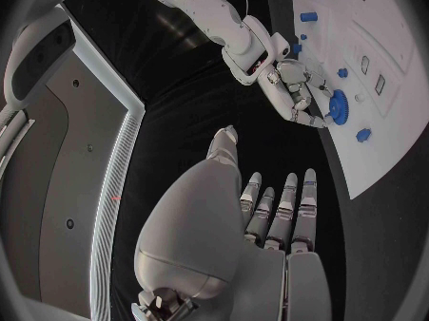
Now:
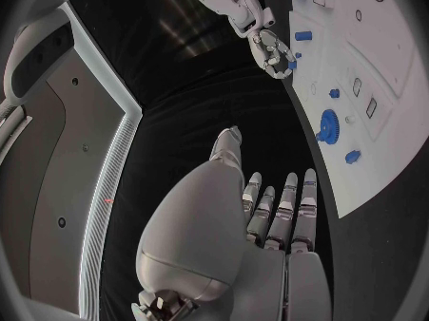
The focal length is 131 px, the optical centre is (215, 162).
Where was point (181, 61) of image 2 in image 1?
[181, 53]
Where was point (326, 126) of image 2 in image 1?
[335, 106]
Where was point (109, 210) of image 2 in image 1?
[117, 207]
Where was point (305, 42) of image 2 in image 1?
[311, 23]
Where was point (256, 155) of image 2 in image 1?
[262, 142]
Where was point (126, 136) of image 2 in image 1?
[130, 133]
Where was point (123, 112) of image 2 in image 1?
[125, 109]
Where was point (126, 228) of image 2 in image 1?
[135, 224]
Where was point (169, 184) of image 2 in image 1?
[176, 177]
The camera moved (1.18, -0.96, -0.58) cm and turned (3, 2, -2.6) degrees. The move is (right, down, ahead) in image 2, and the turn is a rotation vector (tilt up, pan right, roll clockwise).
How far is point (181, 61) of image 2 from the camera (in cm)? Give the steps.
In image 1: (181, 53)
Lens distortion: too large to triangulate
Depth by eye ≈ 116.4 cm
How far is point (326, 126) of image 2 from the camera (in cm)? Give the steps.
In image 1: (335, 106)
Lens distortion: too large to triangulate
Depth by eye ≈ 19.4 cm
